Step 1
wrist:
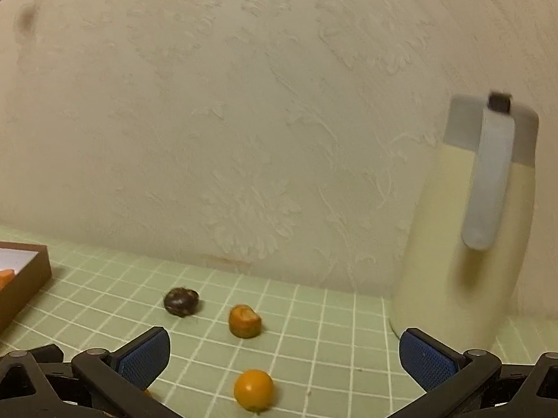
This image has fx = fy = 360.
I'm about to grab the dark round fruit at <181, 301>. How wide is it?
Close to 0.040 m.
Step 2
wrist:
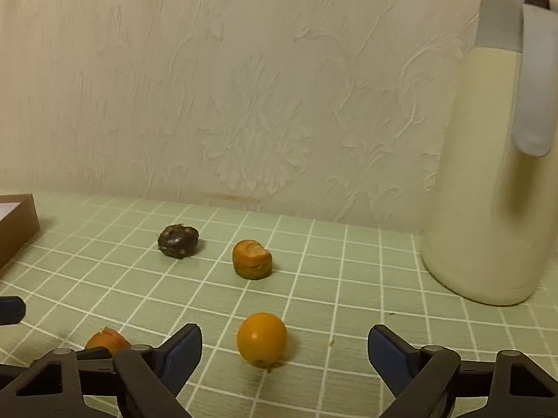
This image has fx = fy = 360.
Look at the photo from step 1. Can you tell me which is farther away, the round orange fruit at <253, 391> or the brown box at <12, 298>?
That would be the brown box.
